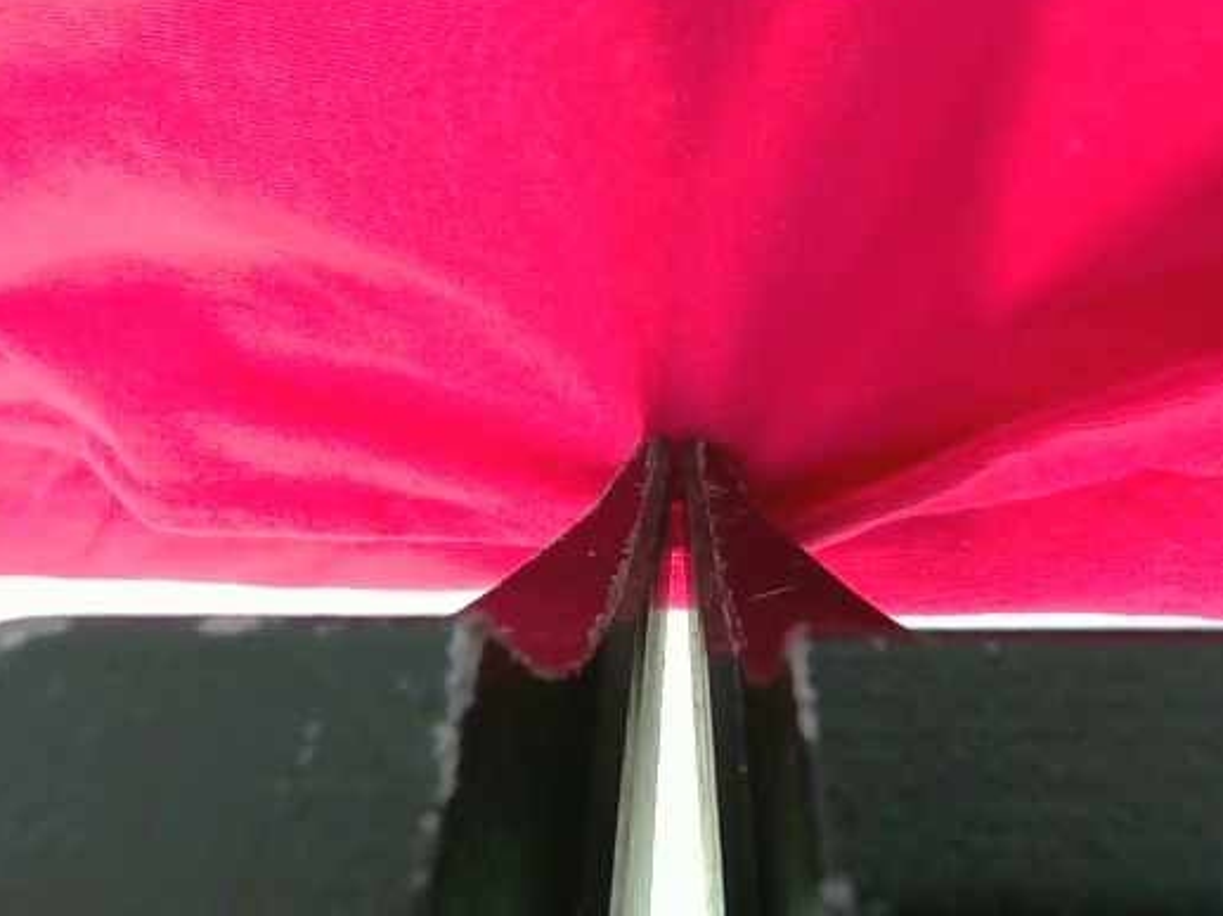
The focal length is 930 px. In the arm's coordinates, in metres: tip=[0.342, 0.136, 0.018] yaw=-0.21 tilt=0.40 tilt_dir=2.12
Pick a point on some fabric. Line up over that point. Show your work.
Fabric: pixel (400, 147)
Spot straight below the gripper: (675, 457)
Error right in the image: about -0.037 m
Error up in the image: about 0.050 m
Image right, in the arm's axes = (cos(yaw), sin(yaw)) = (cos(-0.21), sin(-0.21)) = (0.978, -0.208)
Image up, in the arm's axes = (-sin(yaw), cos(yaw)) = (0.208, 0.978)
Move = error right * image right + error up * image up = -0.037 * (0.978, -0.208) + 0.050 * (0.208, 0.978) = (-0.026, 0.057) m
Target = tip + move = (0.342, 0.136) + (-0.026, 0.057) = (0.316, 0.193) m
Length of the move = sqrt((-0.026)^2 + 0.057^2) = 0.063 m
Lined up already (within 0.02 m)? 0.063 >= 0.02, so no
